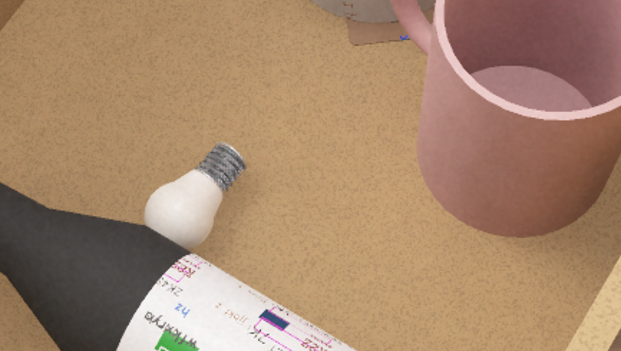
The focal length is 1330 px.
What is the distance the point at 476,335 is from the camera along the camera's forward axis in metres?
0.537

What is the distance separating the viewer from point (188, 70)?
1.927 feet

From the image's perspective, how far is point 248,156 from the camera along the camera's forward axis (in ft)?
1.871

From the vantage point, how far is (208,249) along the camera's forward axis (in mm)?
554

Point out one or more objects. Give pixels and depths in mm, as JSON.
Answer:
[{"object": "bulb", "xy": [194, 198], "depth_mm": 535}, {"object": "bottle", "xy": [200, 350], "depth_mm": 475}, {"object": "mug", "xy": [537, 50], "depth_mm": 567}]

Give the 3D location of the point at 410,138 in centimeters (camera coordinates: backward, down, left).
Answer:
(-57.3, -1.6, -4.3)

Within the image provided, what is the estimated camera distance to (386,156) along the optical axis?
569mm

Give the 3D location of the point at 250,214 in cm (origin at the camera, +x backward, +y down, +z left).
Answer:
(-56.0, 1.6, 2.5)

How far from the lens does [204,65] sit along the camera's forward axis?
58.8 centimetres

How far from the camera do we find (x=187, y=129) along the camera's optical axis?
0.576 metres

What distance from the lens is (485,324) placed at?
0.539 meters

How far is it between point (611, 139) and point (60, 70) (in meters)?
0.244
